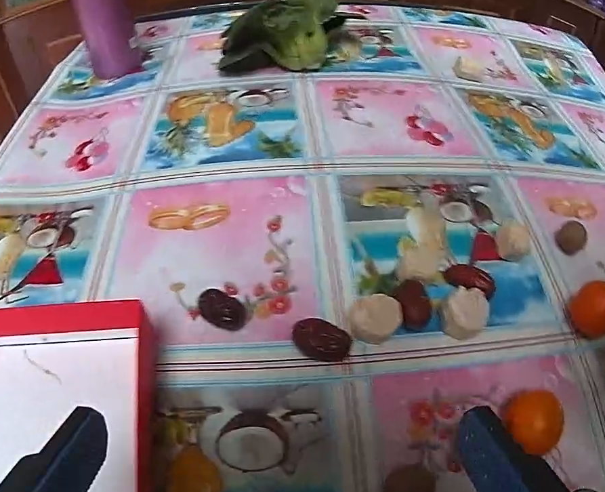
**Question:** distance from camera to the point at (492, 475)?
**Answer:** 8 cm

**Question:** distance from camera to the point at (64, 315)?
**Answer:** 18 cm

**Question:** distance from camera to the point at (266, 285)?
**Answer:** 23 cm

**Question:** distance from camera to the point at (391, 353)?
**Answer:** 21 cm

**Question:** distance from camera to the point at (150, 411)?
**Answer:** 17 cm

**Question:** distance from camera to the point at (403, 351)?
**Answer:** 21 cm

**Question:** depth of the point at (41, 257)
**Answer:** 25 cm

